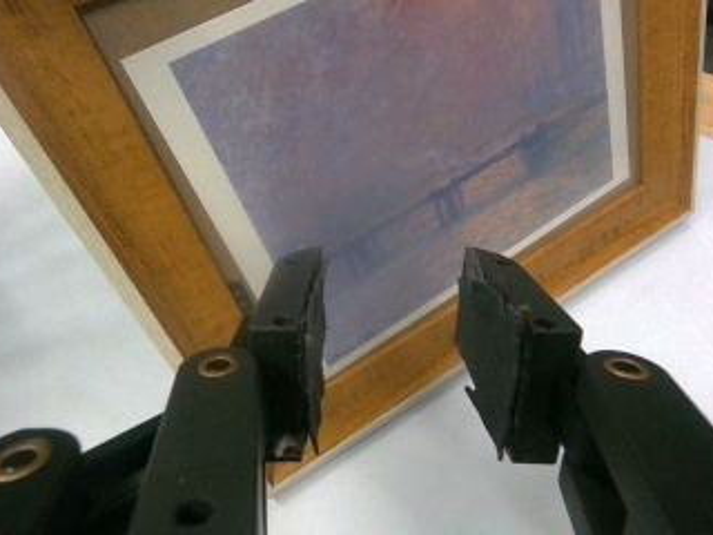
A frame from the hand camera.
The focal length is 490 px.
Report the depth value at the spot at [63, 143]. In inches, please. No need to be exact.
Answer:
5 in
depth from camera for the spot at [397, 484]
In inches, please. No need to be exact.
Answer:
8 in
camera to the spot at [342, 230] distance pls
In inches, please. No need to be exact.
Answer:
7 in
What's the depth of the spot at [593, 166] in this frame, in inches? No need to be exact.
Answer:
9 in
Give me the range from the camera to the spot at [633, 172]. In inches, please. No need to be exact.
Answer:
9 in
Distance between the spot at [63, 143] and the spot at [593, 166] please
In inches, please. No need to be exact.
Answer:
8 in
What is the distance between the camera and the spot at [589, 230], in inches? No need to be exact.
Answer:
9 in
